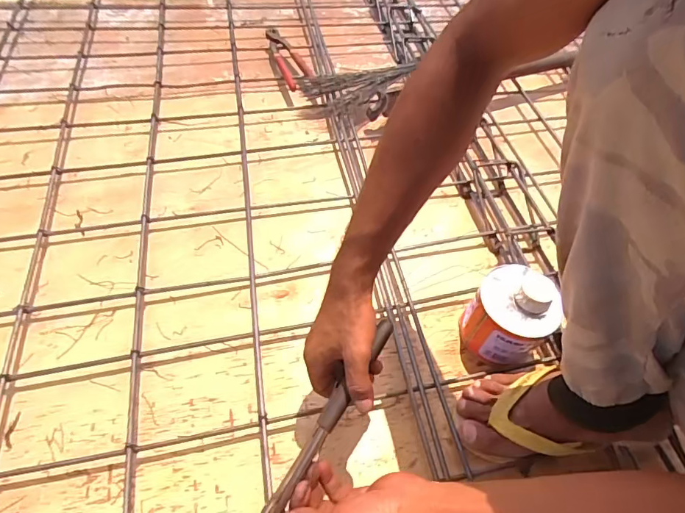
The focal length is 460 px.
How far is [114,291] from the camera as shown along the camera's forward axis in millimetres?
634

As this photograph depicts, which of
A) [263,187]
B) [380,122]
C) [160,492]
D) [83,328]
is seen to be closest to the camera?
[160,492]

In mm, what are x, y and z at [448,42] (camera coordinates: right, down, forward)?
(82, -166, 352)

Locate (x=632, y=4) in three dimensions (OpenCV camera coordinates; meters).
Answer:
(0.139, -0.121, 0.216)

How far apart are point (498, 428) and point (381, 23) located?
0.98 m

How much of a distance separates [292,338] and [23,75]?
80.1 cm

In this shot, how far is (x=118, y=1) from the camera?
1120 mm

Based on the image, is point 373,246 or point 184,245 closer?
point 373,246

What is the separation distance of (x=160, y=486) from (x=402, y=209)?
1.278ft

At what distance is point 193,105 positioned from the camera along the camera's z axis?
886 mm

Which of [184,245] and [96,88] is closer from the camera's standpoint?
[184,245]

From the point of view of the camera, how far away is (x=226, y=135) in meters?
0.85

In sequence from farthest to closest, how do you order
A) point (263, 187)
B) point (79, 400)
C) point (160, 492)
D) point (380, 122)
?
point (380, 122), point (263, 187), point (79, 400), point (160, 492)

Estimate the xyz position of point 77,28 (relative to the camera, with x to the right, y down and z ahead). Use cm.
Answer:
(-58.0, -50.1, 102.2)

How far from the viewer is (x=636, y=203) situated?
10.09 inches

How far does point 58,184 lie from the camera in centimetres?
74.1

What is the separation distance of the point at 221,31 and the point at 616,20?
3.360 feet

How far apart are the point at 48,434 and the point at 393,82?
2.435 feet

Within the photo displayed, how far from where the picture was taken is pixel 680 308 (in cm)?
29.4

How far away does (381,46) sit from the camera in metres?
1.05

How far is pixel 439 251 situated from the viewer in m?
0.70

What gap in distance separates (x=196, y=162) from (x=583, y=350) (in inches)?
25.91

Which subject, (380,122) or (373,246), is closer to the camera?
(373,246)
